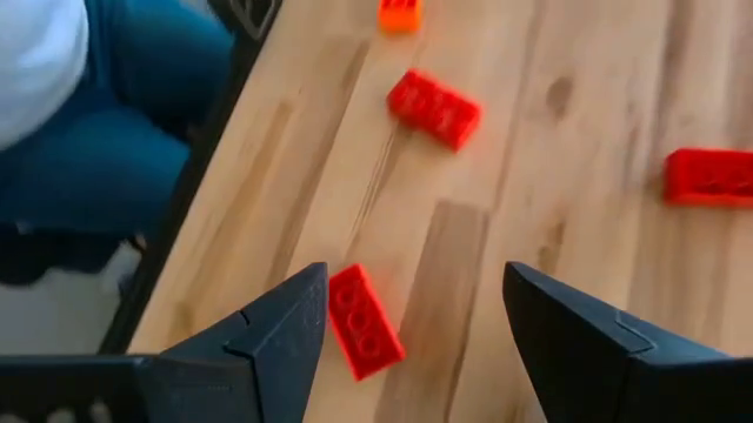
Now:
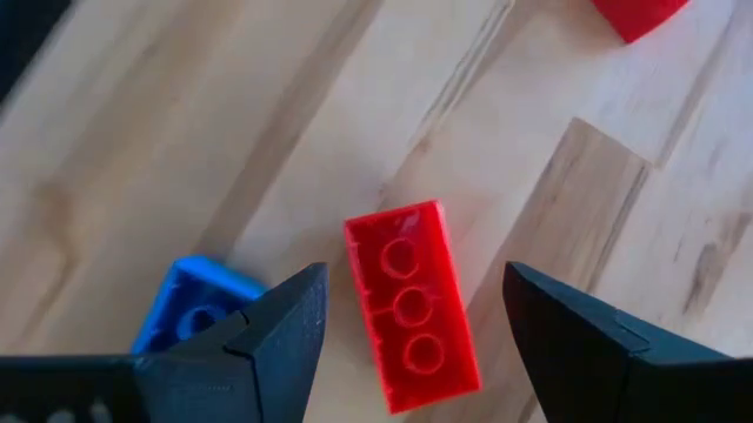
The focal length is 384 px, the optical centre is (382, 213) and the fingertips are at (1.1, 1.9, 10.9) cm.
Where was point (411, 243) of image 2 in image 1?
[350, 288]
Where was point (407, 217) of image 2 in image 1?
[346, 276]
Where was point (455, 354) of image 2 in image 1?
[385, 342]
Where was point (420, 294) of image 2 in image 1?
[361, 314]
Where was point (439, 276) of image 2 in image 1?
[368, 302]
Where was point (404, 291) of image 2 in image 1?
[352, 314]
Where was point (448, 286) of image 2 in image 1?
[374, 306]
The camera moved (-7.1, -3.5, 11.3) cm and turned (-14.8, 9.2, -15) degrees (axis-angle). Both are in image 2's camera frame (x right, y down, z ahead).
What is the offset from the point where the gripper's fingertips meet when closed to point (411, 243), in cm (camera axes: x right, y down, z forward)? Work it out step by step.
In image 1: (350, 288)
Lens distortion: small
Corrected for the turn = (350, 288) rotated by (14.8, -9.2, 15) degrees = (282, 170)
Shift in x = 282 - 411 = -129 px
Pixels from centre = 282 - 382 = -100 px
Depth = (focal length * move right - pixels from centre * move ahead) / shift = (384 * (-7.1) - (-100) * 11.3) / (-129) = (-2726.4 - (-1130)) / (-129) = -1596.4 / (-129) = 12.4 cm
Right of the camera = (x - centre x) * depth / focal length = (411 - 382) * 12.4 / 384 = 0.9 cm
Down from the camera = (y - centre y) * depth / focal length = (243 - 213) * 12.4 / 384 = 1.0 cm
Offset = (right, down, depth) - fingertips = (0.9, 1.0, 12.4) - (1.1, 1.9, 10.9) = (-0.2, -0.9, 1.5) cm
Would the fingertips close on that exact spot? no
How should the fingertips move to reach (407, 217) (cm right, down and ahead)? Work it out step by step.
In image 1: (346, 276)
Lens distortion: small
Corrected for the turn = (346, 276) rotated by (14.8, -9.2, 15) degrees = (281, 157)
Shift in x = 281 - 407 = -126 px
Pixels from centre = 281 - 382 = -101 px
Depth = (focal length * move right - pixels from centre * move ahead) / shift = (384 * (-7.1) - (-101) * 11.3) / (-126) = (-2726.4 - (-1141.3)) / (-126) = -1585.1 / (-126) = 12.6 cm
Right of the camera = (x - centre x) * depth / focal length = (407 - 382) * 12.6 / 384 = 0.8 cm
Down from the camera = (y - centre y) * depth / focal length = (217 - 213) * 12.6 / 384 = 0.1 cm
Offset = (right, down, depth) - fingertips = (0.8, 0.1, 12.6) - (1.1, 1.9, 10.9) = (-0.3, -1.8, 1.7) cm
Would the fingertips close on that exact spot? no
